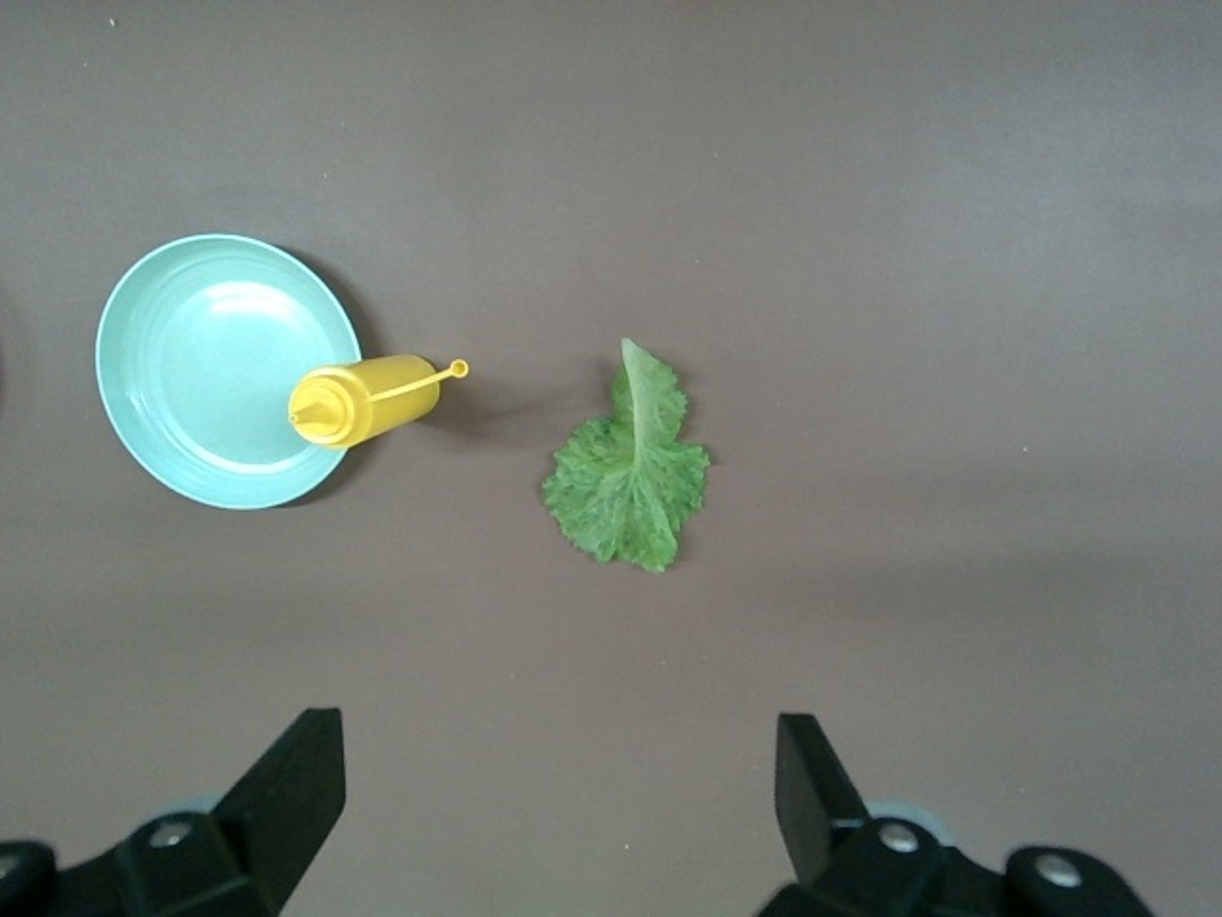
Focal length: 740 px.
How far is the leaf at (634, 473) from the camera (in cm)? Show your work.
Physical size ≈ 14.3 cm
Edge pixels: (587, 553), (682, 392)
Apparent size = √((682 - 587)² + (553 - 392)²) = 187 px
Distance = focal length × physical size / apparent size = 740 × 14.3 / 187 = 56.6 cm
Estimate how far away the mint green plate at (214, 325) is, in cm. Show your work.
Physical size ≈ 19.6 cm
Edge pixels: (201, 501), (247, 240)
Apparent size = √((247 - 201)² + (501 - 240)²) = 265 px
Distance = focal length × physical size / apparent size = 740 × 19.6 / 265 = 54.7 cm
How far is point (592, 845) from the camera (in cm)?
62.5
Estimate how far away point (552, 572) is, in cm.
57.8
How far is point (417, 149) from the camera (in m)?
0.52
